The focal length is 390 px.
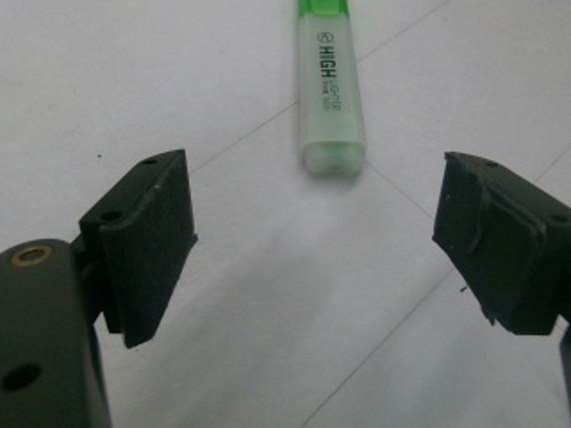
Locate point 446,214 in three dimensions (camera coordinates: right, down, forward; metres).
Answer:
(0.043, 0.000, 0.104)

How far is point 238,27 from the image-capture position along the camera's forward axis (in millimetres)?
192

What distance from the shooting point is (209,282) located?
133 mm

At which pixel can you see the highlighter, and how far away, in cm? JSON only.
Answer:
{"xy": [331, 98], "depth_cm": 15.4}

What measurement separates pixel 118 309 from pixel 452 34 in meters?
0.195

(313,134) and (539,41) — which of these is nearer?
(313,134)

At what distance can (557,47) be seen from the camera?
0.614 ft

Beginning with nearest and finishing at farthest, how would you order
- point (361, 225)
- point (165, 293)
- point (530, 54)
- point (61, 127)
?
point (165, 293), point (361, 225), point (61, 127), point (530, 54)

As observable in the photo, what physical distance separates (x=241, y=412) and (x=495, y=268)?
8.1cm

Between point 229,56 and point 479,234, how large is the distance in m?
0.142

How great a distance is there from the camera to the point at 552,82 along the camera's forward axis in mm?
177

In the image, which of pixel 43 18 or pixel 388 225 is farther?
pixel 43 18

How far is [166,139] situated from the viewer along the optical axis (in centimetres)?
16.0

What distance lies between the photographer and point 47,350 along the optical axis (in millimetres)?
54

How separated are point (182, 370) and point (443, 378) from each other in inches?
3.18

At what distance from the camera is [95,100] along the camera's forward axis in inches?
6.69

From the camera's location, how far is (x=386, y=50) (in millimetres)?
185

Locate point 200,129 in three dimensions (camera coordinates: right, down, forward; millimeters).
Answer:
(-36, -36, 163)
